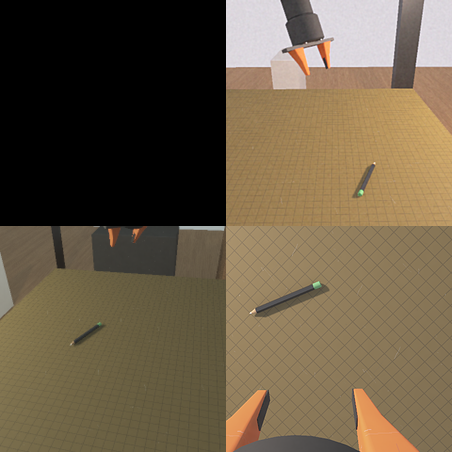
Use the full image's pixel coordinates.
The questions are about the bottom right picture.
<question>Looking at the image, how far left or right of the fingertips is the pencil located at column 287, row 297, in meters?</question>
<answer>0.05 m to the left</answer>
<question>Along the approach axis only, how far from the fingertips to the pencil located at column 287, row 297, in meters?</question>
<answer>0.24 m</answer>
